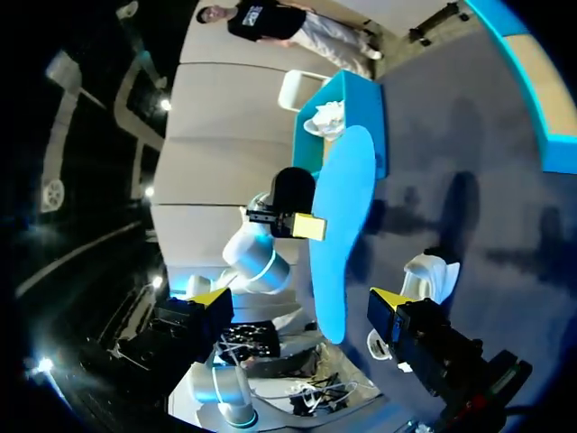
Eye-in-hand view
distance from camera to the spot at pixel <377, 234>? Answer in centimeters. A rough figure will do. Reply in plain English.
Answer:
The z-distance from the camera to the spot at pixel <377, 234> is 50cm.
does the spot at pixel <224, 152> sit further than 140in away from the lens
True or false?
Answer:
false
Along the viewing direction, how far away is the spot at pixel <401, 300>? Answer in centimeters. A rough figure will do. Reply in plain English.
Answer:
The camera is separated from the spot at pixel <401, 300> by 9cm.
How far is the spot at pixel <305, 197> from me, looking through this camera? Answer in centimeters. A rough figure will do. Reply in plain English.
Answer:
The spot at pixel <305, 197> lies at roughly 30cm from the camera.
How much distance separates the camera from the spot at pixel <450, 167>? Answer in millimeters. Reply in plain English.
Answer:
The camera is separated from the spot at pixel <450, 167> by 285mm.
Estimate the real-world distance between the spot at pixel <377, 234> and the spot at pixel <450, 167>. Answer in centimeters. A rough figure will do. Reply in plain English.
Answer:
The direct distance between the spot at pixel <377, 234> and the spot at pixel <450, 167> works out to 27cm.
